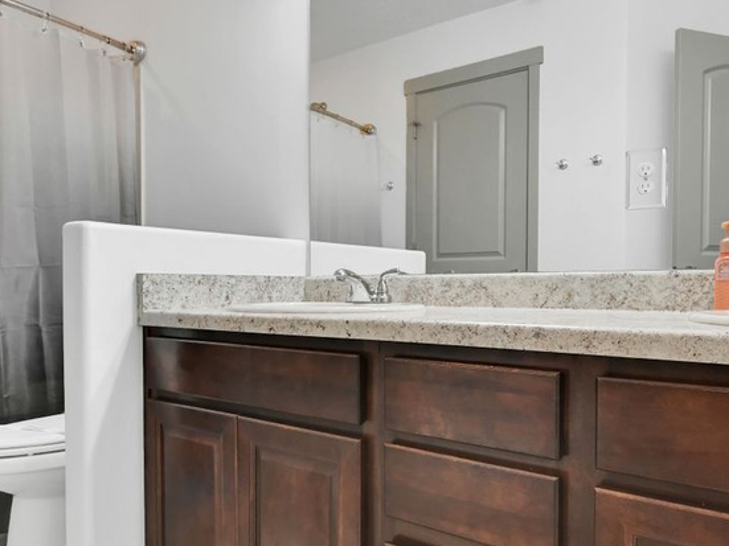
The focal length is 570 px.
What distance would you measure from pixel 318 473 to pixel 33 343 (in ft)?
5.42

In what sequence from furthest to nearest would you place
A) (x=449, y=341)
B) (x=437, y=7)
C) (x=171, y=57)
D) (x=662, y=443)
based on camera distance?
(x=171, y=57)
(x=437, y=7)
(x=449, y=341)
(x=662, y=443)

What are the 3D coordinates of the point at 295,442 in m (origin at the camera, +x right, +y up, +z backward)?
(-0.13, -0.35, -1.19)

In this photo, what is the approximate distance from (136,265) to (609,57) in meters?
1.33

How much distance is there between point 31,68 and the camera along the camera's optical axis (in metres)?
2.36

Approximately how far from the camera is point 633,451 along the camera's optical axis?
730 mm

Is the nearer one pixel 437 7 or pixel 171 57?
pixel 437 7

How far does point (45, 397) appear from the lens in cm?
239

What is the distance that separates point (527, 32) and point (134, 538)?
1696mm

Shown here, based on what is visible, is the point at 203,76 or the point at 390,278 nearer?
the point at 390,278

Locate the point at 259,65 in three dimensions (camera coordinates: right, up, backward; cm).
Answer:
(-36, 75, -213)

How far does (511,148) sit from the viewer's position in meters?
1.49

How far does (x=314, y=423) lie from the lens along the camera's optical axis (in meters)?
1.16

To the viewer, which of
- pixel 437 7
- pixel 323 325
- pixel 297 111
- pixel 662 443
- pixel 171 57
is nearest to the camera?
pixel 662 443

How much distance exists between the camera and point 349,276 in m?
1.68

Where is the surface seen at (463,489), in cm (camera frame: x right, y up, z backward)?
(17, -36, -91)

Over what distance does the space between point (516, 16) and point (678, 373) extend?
1.13 metres

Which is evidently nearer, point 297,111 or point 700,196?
point 700,196

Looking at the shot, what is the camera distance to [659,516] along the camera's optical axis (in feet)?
2.30

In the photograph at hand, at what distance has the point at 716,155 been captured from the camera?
3.85 ft

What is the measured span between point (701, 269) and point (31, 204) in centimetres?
229

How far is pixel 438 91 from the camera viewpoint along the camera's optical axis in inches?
65.3

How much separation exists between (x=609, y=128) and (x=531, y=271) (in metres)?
0.40
